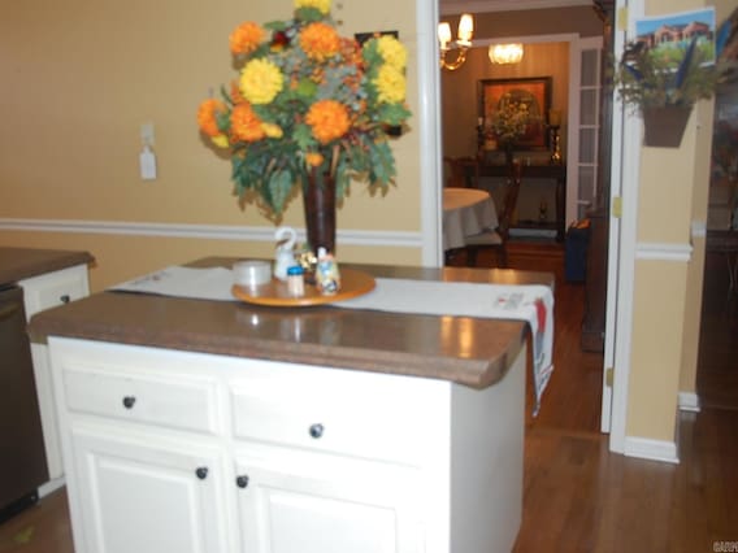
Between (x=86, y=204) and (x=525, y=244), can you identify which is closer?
(x=86, y=204)

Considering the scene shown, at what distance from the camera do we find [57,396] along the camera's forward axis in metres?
1.96

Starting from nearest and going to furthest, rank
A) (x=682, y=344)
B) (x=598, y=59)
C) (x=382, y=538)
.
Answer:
(x=382, y=538)
(x=682, y=344)
(x=598, y=59)

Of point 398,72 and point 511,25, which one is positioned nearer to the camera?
point 398,72

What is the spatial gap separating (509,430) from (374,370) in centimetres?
70

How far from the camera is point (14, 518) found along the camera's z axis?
8.99ft

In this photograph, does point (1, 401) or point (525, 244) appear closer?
point (1, 401)

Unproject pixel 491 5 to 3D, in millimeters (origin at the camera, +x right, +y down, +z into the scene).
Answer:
(1255, -2771, 7424)

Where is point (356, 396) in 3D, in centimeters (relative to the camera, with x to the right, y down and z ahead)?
(-3, 27, 160)

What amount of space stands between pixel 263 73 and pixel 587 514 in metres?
2.02

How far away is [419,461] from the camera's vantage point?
156cm

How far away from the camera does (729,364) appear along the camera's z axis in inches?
175

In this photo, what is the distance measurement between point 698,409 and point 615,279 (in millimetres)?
1045

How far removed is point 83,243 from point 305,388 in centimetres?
275

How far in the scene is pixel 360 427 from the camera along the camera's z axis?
5.27 feet

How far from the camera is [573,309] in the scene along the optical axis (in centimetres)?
546

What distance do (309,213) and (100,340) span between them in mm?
631

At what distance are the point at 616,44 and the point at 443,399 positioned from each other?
200 centimetres

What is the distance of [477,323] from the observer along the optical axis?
173 cm

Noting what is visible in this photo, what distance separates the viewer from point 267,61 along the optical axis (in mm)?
1699

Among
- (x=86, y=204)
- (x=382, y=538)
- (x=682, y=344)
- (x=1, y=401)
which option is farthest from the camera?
(x=86, y=204)

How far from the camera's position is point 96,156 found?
12.5ft

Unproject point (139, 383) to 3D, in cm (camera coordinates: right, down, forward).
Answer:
(-58, 27, 182)
